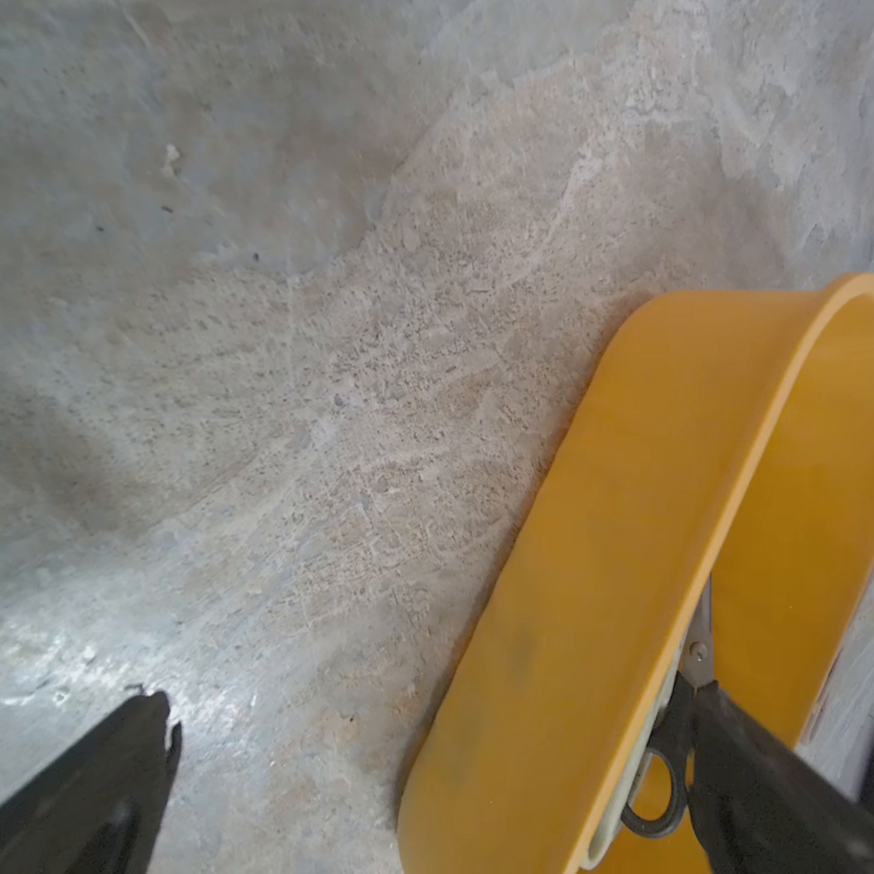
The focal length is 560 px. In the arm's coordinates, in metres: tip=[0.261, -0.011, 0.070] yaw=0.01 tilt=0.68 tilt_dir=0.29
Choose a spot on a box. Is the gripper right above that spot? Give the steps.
Box: at (606, 524)
Going straight down, the gripper lands at: (297, 557)
Gap right in the picture: about 0.078 m
Gap up in the picture: about -0.004 m
Picture right, in the arm's axes = (cos(yaw), sin(yaw)) = (cos(0.01), sin(0.01)) = (1.000, 0.010)
Picture up, in the arm's axes = (-sin(yaw), cos(yaw)) = (-0.010, 1.000)
Move = gap right * picture right + gap up * picture up = 0.078 * (1.000, 0.010) + (-0.004) * (-0.010, 1.000) = (0.078, -0.003) m
Target = tip + move = (0.261, -0.011) + (0.078, -0.003) = (0.339, -0.014) m
Length of the move = sqrt(0.078^2 + (-0.003)^2) = 0.078 m
Lined up (within 0.02 m)? 0.078 >= 0.02, so no
